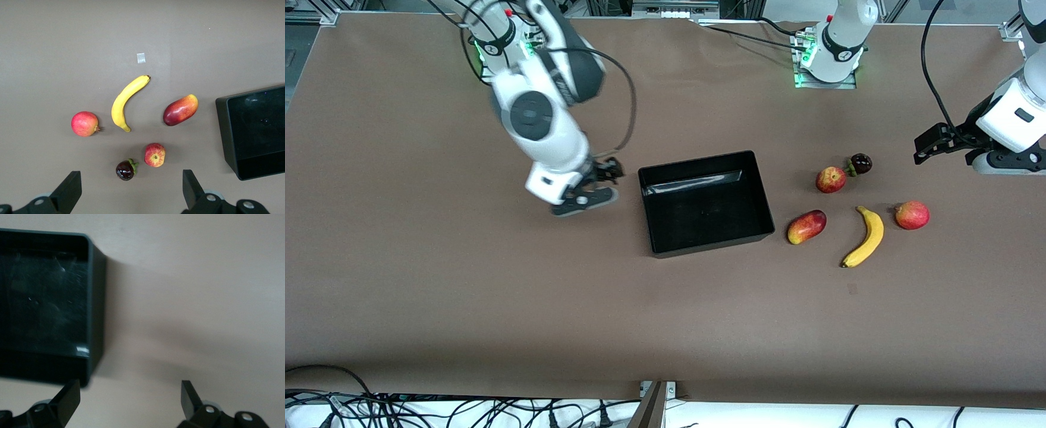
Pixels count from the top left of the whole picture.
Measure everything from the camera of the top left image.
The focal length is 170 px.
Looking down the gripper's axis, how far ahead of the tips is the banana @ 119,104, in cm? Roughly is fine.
36 centimeters
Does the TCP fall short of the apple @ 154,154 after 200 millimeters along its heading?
yes
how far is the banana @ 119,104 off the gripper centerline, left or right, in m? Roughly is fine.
left: 0.07 meters
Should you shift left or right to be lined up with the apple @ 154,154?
right
